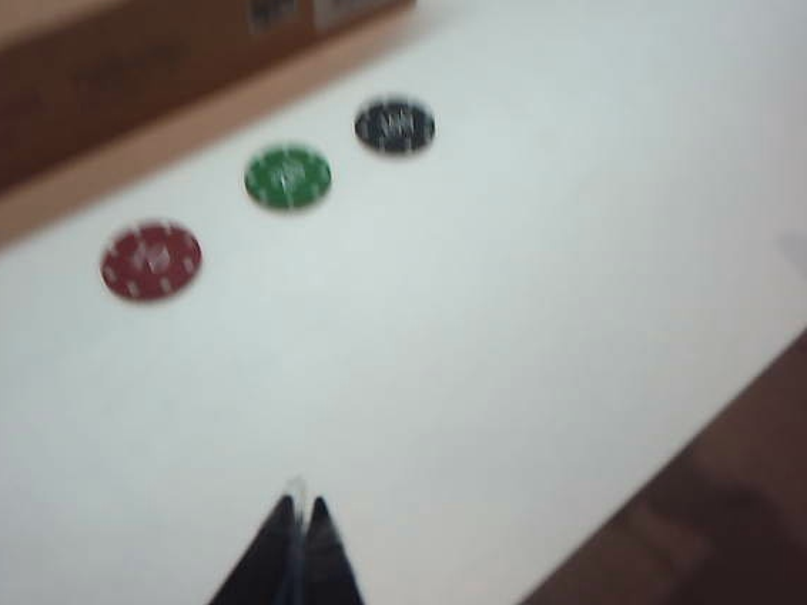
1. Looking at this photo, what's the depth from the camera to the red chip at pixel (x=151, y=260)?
10.2 in
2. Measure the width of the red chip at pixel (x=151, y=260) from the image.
1.5 in
